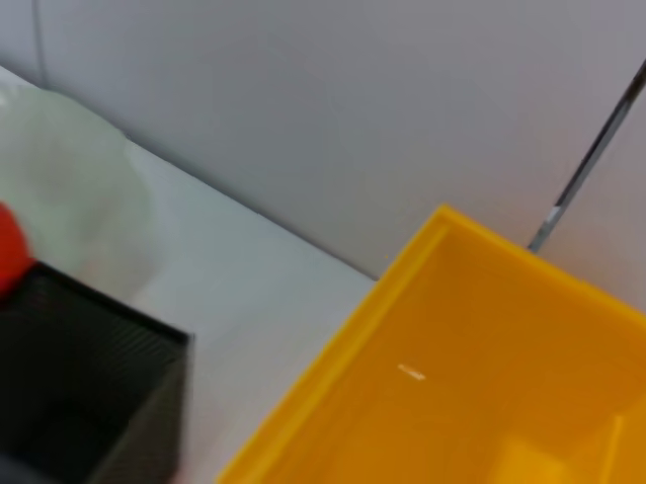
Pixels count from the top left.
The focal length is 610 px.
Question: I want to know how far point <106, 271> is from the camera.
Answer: 14.9 in.

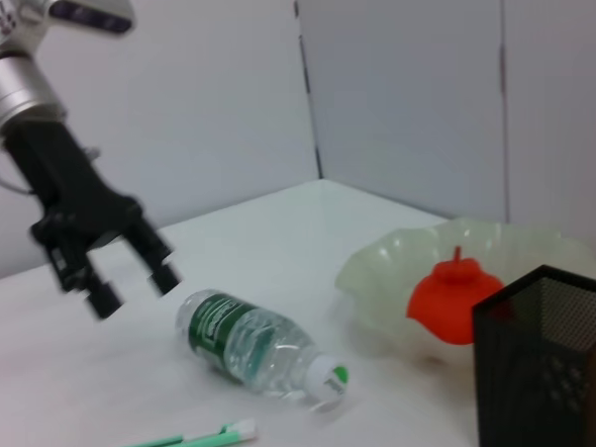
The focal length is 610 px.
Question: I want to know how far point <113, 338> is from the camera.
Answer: 24.8 in.

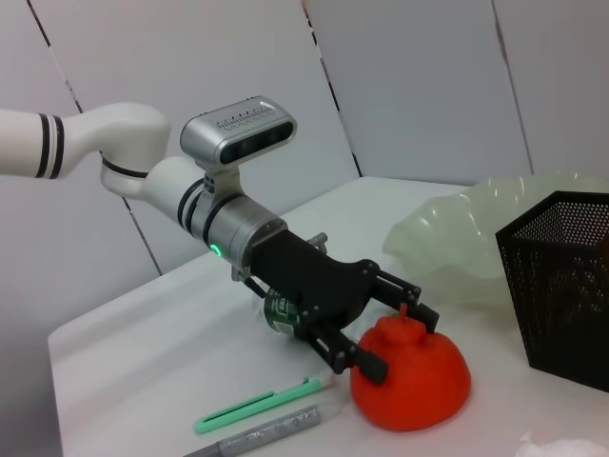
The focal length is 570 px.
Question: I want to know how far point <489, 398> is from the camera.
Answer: 16.1 in.

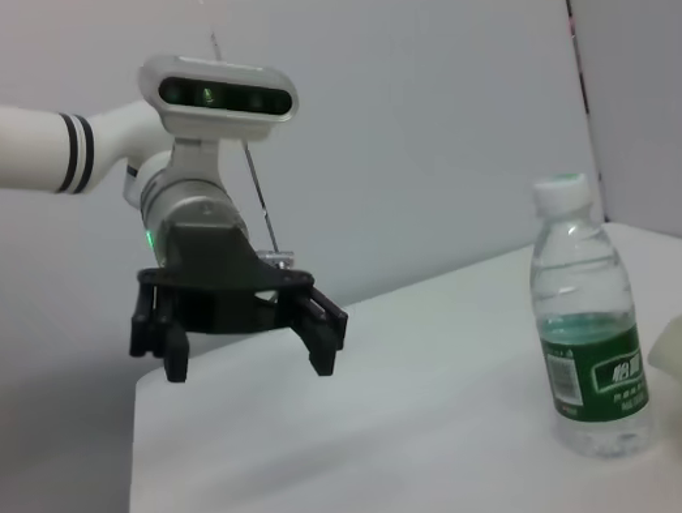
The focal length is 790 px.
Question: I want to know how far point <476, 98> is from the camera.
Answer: 36.3 in.

